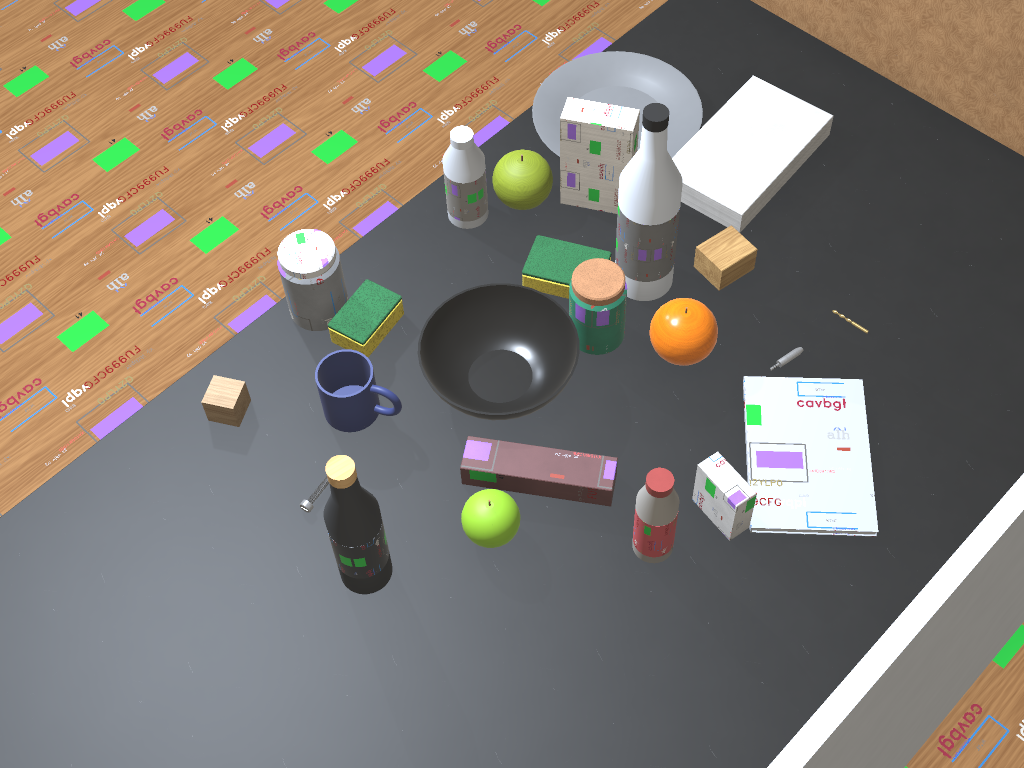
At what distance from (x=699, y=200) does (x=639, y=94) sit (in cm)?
23.1

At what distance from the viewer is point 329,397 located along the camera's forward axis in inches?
65.49

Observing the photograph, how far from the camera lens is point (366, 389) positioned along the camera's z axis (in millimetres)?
1667

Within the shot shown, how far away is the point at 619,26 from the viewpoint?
3.167m

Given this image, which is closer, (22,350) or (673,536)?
(673,536)

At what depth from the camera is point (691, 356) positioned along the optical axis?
67.51 inches

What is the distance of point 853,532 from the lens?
1618 mm

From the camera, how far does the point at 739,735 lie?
4.894ft

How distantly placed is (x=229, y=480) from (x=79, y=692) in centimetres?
29.8

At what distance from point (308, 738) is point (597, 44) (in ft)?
6.660

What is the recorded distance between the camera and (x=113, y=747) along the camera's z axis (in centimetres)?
150.5

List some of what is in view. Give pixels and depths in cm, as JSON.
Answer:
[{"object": "bolt", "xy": [313, 497], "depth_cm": 165.8}, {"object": "box", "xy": [539, 471], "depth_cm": 163.7}]

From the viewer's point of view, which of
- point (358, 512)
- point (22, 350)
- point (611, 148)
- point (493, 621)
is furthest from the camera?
point (22, 350)

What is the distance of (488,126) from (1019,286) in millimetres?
1447

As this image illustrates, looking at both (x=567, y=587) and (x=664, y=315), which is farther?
(x=664, y=315)

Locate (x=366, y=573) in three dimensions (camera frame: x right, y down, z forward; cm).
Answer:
(-16.1, 20.9, 155.5)

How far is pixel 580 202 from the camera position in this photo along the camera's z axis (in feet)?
6.246

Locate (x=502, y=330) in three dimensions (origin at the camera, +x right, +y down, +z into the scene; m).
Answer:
(-0.012, -0.068, 1.782)
